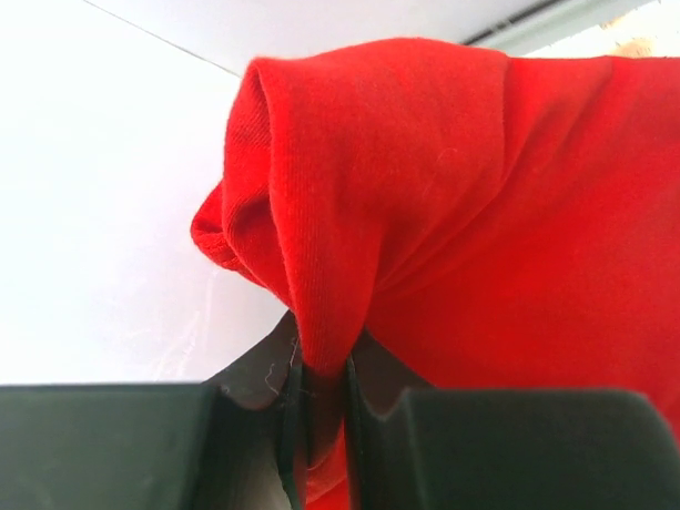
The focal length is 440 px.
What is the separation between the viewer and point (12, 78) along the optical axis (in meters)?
0.339

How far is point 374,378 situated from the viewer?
8.2 cm

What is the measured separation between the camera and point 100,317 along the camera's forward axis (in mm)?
369

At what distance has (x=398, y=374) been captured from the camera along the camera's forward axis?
8.5cm

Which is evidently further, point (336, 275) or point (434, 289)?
point (434, 289)

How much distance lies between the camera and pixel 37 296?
0.340m

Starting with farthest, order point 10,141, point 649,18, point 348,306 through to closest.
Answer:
point 10,141
point 649,18
point 348,306

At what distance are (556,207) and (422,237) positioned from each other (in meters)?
0.071

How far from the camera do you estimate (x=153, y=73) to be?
41.2cm

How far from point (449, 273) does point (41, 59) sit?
386mm

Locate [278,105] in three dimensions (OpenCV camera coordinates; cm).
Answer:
(-1.3, -3.2, 9.3)

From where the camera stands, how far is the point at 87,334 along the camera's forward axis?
36.1cm

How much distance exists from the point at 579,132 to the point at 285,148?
135 mm

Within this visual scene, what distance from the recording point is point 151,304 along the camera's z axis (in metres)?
0.397

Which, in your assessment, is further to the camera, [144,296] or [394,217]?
[144,296]

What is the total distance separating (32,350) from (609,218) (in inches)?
15.68

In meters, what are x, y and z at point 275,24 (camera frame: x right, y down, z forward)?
(-0.061, -0.217, 0.406)

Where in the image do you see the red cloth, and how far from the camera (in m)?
[459, 196], 0.144 m
